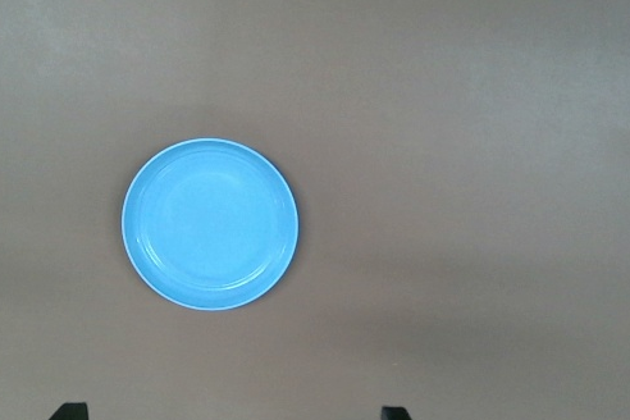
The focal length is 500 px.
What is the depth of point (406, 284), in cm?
59.9
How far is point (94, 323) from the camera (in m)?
0.605
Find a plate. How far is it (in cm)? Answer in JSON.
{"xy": [210, 210], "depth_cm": 57.2}
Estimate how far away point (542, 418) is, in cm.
63.7
